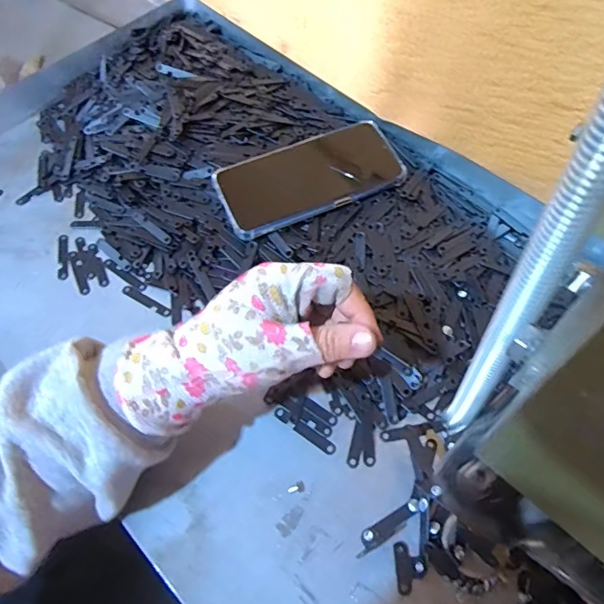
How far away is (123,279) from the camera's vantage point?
44.6 centimetres

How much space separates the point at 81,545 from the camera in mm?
470

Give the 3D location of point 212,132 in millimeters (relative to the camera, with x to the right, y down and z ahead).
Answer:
(-88, -167, 495)

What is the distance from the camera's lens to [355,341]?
0.281 m

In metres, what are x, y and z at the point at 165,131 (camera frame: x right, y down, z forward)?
(-0.133, -0.166, 0.491)

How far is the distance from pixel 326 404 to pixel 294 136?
0.875ft

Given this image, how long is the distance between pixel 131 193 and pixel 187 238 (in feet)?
0.278

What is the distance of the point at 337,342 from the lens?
28.1cm

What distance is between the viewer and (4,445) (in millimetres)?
277

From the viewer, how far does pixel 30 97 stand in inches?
21.49

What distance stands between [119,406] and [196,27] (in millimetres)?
481

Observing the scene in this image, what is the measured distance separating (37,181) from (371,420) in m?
0.405

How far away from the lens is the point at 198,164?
18.68 inches

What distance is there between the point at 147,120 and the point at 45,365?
297 mm

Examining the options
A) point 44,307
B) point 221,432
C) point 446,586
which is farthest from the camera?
point 44,307

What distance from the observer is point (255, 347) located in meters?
0.275

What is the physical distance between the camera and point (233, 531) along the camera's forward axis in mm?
335

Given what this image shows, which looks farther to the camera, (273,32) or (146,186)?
(273,32)

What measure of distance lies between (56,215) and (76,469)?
0.298m

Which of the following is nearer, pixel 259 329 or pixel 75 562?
pixel 259 329

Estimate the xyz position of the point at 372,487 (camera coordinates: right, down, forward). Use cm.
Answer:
(4.9, 12.8, 34.7)

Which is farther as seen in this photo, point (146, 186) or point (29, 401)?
point (146, 186)

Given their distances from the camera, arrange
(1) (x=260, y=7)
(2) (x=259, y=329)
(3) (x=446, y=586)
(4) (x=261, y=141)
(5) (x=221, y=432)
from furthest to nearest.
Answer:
(1) (x=260, y=7), (4) (x=261, y=141), (5) (x=221, y=432), (3) (x=446, y=586), (2) (x=259, y=329)
